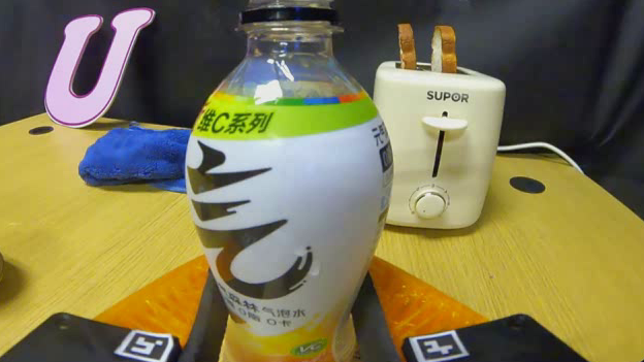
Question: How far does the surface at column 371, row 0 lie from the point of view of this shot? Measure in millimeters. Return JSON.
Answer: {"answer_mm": 443}

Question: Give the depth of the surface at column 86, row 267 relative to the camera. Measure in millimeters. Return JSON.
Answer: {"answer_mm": 216}

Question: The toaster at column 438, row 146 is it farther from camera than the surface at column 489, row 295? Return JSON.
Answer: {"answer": true}

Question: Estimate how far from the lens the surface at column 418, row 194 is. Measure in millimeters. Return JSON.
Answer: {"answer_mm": 298}

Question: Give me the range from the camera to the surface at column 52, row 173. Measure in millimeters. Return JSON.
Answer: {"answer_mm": 359}

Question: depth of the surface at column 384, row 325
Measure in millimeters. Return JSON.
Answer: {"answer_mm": 92}

